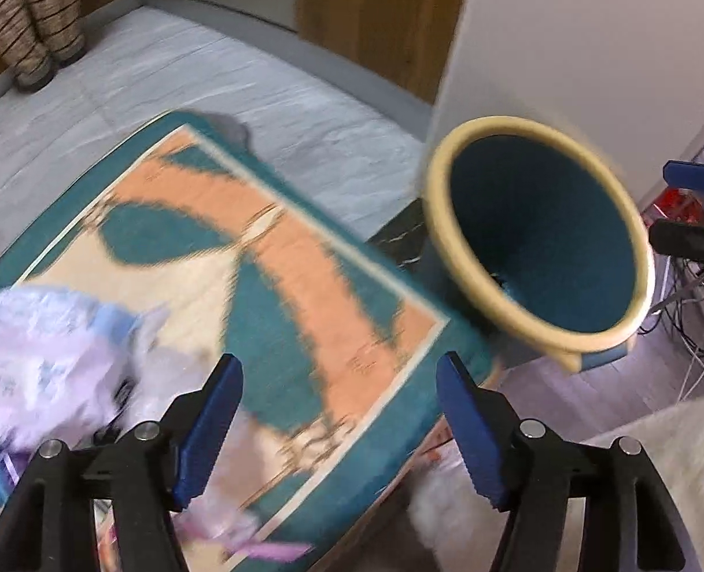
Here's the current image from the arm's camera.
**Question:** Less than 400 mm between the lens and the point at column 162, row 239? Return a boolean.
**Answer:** true

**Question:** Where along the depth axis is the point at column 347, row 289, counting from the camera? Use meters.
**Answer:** 0.269 m

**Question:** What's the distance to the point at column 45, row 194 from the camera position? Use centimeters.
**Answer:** 55.7 cm

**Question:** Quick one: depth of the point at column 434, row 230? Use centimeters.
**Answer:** 27.1 cm

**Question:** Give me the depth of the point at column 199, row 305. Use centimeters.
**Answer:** 25.7 cm

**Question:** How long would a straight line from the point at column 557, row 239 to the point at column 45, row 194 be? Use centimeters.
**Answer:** 97.3 cm

